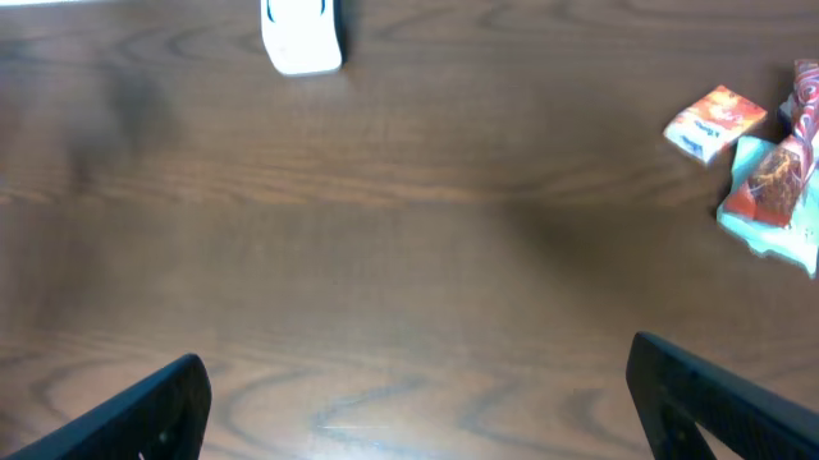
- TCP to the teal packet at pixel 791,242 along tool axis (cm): 25.3
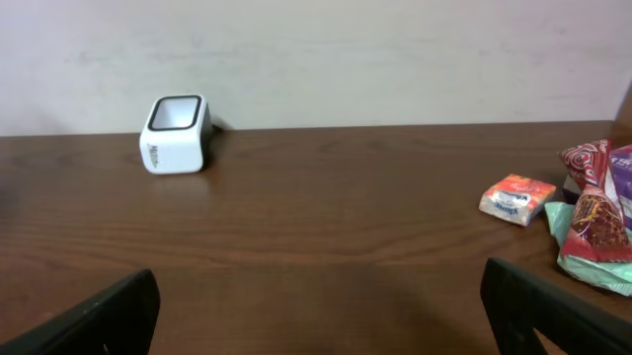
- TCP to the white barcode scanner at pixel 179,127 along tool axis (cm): 38.0
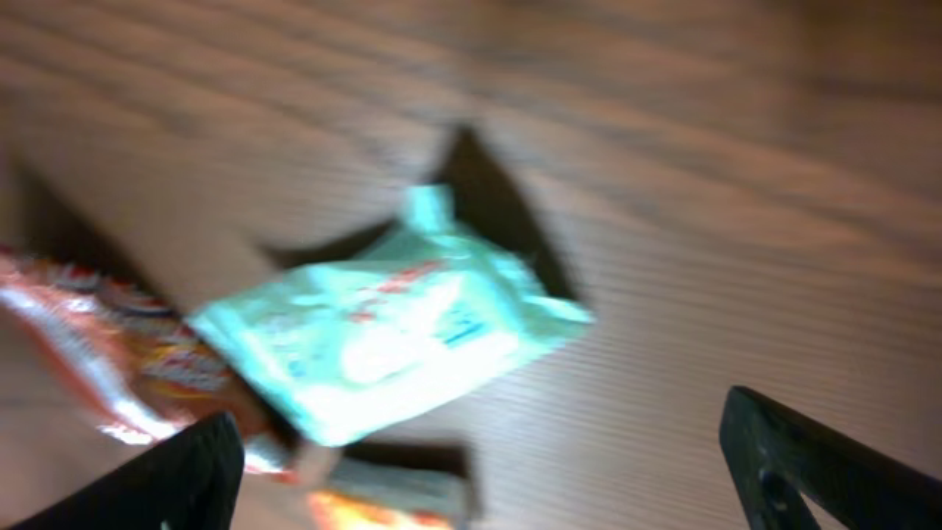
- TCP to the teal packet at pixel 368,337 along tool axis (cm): 6.9
